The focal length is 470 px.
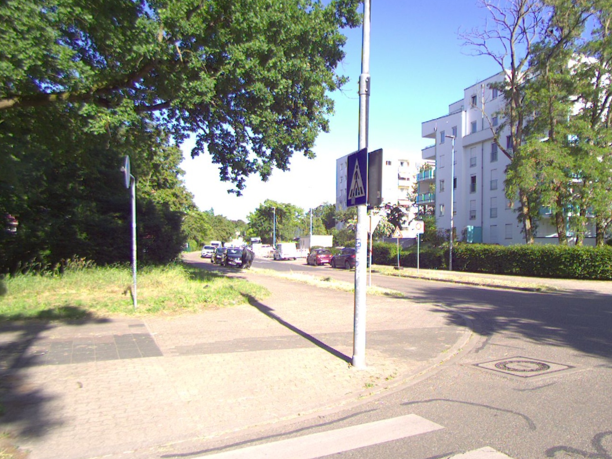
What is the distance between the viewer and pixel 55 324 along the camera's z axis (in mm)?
8659

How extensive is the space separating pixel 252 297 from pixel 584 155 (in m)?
21.8

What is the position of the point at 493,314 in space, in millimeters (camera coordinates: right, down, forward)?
(4574, 1982, 11153)

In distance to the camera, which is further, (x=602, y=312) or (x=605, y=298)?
(x=605, y=298)

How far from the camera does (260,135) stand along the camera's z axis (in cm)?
1797

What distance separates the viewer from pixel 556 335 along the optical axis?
8.24m

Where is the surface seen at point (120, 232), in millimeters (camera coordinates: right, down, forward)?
(-10062, 138, 26126)

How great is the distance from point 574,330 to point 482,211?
138 feet

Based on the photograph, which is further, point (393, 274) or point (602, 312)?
point (393, 274)

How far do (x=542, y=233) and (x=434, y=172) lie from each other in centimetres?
1770

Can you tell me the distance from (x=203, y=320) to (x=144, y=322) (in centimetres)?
111

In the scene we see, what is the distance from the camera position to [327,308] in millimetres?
11285

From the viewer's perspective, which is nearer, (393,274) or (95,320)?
(95,320)

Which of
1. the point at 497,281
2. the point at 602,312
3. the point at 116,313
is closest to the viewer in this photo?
the point at 116,313

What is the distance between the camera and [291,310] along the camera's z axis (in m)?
11.0

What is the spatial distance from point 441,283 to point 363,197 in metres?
14.2

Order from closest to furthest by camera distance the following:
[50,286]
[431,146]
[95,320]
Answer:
[95,320] < [50,286] < [431,146]

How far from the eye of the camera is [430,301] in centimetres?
1346

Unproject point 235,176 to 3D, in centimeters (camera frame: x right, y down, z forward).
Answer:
(-332, -240, 2260)

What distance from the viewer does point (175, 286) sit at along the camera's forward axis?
13945mm

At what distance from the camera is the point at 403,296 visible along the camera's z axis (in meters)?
14.6

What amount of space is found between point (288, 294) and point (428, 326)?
17.3 feet

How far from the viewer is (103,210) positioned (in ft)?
99.2
